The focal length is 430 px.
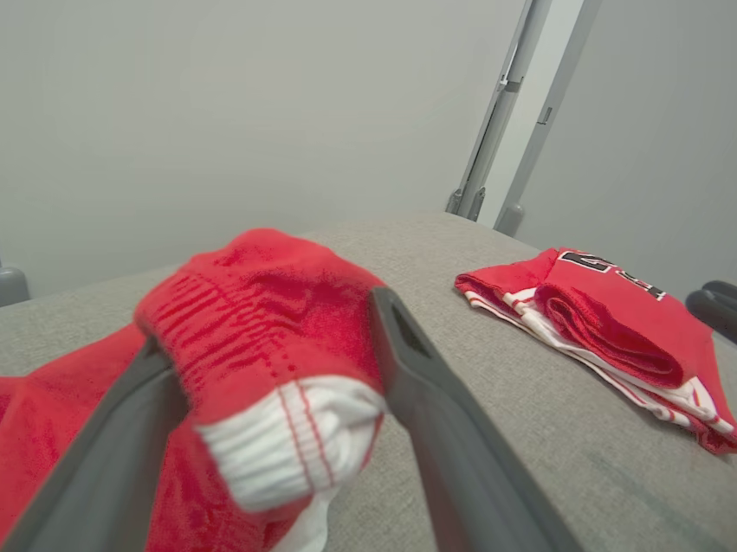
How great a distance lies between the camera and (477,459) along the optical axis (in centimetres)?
6.6

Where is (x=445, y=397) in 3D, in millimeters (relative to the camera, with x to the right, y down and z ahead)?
(13, 21, 75)

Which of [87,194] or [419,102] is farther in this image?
[419,102]

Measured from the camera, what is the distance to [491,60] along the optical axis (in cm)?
92.9

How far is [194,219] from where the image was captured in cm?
61.5

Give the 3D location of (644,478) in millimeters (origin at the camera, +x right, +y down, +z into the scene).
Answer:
(159, 118, 269)

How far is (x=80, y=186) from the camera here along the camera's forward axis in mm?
477

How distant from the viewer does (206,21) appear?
48.9 centimetres

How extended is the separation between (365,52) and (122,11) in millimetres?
378

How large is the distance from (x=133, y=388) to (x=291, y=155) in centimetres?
66.0

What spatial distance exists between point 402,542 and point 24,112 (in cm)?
52.9

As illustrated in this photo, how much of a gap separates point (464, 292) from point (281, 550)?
0.881ft

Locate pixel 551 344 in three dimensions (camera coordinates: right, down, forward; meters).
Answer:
(0.138, 0.053, 0.351)

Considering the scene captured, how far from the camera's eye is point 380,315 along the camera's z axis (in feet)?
0.310

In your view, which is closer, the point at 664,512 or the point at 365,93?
the point at 664,512

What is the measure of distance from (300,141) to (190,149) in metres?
0.190

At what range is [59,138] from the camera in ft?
1.429

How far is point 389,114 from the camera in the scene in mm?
796

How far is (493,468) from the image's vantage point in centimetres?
6.5

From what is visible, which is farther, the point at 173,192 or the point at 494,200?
the point at 494,200

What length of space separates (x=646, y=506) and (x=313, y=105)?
62.1cm

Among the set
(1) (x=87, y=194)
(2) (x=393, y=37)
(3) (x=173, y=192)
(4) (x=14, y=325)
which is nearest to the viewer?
(4) (x=14, y=325)

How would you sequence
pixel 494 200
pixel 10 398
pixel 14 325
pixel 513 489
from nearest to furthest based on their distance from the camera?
1. pixel 513 489
2. pixel 10 398
3. pixel 14 325
4. pixel 494 200
